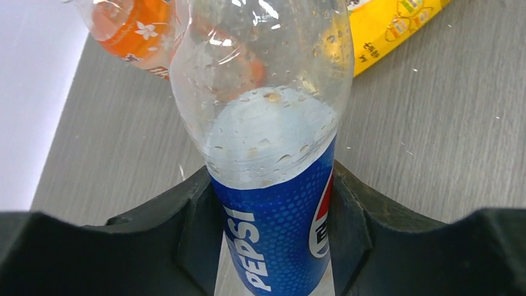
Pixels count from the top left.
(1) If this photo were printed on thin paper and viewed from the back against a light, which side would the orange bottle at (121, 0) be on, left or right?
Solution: right
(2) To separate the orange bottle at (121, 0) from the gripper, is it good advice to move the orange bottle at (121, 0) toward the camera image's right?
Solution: no
